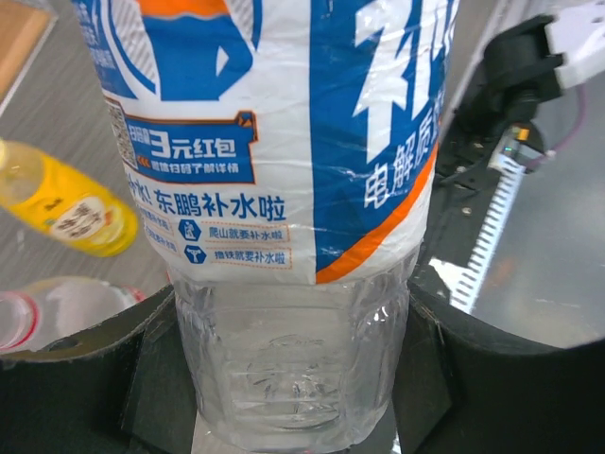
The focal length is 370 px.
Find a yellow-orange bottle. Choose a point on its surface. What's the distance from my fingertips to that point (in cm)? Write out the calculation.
Where the fingertips would meet: pixel (295, 274), depth: about 14.9 cm
Yellow-orange bottle: pixel (53, 198), depth: about 27.7 cm
Ahead = object depth - fingertip depth = 27.7 - 14.9 = 12.8 cm
Right of the fingertips: about -18.5 cm
Down from the fingertips: about -4.1 cm
Straight-line distance = sqrt(ahead^2 + right^2 + down^2) = sqrt(12.8^2 + (-18.5)^2 + (-4.1)^2) = 22.9 cm
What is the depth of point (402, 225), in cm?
7.3
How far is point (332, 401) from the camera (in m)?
0.101
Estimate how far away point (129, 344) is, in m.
0.075
